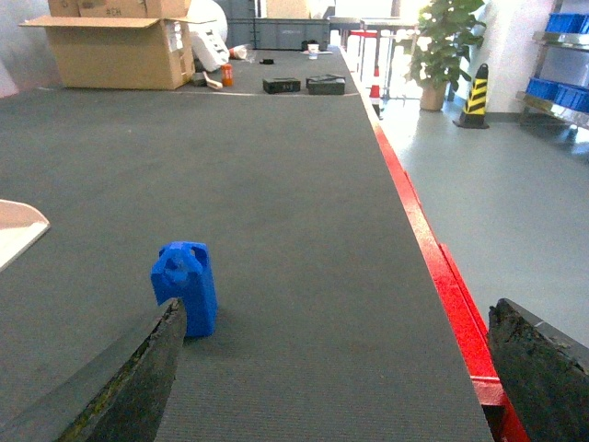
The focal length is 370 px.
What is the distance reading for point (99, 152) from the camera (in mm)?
834

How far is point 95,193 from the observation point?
25.35 inches

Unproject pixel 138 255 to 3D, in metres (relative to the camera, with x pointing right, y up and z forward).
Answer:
(-0.211, -0.037, 0.478)

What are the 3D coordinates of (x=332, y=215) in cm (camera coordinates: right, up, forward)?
(5.2, 2.0, 58.9)

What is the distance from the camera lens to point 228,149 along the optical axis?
2.818 feet

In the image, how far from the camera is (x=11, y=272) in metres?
0.447

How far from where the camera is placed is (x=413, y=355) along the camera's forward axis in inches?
13.55

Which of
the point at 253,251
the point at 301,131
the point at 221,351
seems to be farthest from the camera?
the point at 301,131

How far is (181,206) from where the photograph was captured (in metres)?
0.606

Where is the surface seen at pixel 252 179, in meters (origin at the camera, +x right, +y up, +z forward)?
(-0.092, 0.094, 0.711)

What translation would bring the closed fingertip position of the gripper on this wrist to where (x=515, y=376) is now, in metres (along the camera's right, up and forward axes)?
(0.043, -0.013, -0.013)

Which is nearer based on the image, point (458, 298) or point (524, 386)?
point (524, 386)

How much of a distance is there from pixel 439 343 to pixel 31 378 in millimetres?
373

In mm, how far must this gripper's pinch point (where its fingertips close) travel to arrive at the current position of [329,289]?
329

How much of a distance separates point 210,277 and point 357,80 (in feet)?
5.011

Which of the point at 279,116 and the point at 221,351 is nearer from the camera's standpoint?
the point at 221,351

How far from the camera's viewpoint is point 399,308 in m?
0.399

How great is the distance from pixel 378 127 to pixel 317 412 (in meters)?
0.849

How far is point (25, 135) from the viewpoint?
0.932 meters

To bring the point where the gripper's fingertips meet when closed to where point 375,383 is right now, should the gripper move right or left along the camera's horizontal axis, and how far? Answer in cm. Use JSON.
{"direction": "right", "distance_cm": 5.6}

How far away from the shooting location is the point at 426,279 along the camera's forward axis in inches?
17.51

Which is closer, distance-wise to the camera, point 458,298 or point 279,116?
point 458,298

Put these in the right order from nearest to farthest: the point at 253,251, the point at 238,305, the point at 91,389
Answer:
the point at 91,389, the point at 238,305, the point at 253,251

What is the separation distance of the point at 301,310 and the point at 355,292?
0.070 meters

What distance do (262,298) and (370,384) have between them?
14.8cm

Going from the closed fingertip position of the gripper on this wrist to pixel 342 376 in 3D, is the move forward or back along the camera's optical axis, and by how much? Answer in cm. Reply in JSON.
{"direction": "forward", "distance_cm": 22.2}

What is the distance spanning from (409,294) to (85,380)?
1.282 feet
